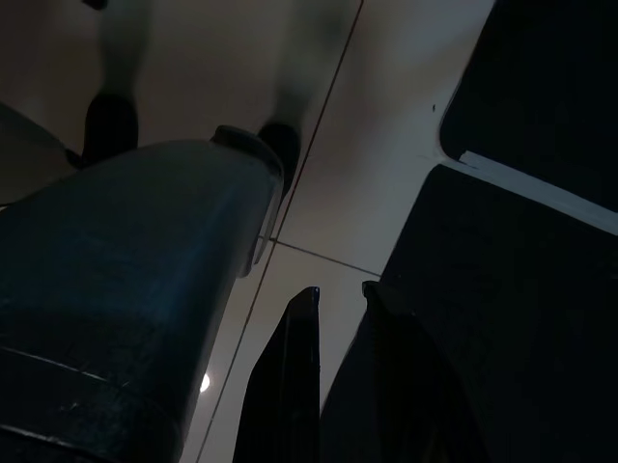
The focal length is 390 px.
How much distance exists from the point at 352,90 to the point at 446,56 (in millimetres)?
135

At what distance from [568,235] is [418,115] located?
29.0cm

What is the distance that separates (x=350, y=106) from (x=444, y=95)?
134 mm

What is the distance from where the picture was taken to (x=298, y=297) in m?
0.098

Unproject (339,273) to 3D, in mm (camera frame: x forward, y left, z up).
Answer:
(607, -47, -72)

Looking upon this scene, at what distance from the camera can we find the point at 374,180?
0.576 m

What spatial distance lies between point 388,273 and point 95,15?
0.540m

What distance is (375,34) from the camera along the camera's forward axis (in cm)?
52.6

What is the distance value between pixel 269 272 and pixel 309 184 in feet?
0.489

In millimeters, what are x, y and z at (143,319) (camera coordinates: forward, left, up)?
(85, 36, -20)

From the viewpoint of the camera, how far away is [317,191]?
1.895 feet

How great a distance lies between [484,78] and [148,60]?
1.510ft

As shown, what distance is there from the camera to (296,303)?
9.5 centimetres

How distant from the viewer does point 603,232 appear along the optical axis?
0.580m

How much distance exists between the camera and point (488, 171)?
0.570 m

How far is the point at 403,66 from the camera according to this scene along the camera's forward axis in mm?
538

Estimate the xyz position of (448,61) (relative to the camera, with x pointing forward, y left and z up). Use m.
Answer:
(0.537, -0.192, 0.229)

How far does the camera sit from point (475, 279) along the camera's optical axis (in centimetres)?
60.3
